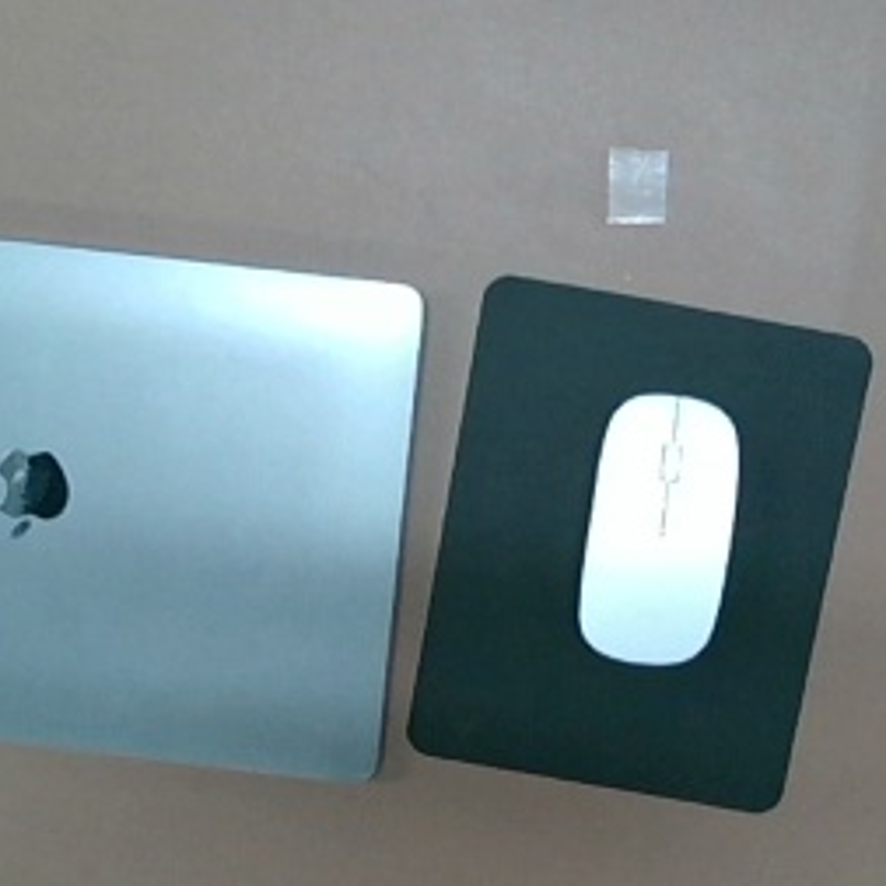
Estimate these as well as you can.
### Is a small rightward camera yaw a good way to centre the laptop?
no

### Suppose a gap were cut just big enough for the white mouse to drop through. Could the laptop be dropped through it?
no

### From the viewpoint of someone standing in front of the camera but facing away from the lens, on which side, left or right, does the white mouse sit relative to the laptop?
right

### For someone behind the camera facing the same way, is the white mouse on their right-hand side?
yes

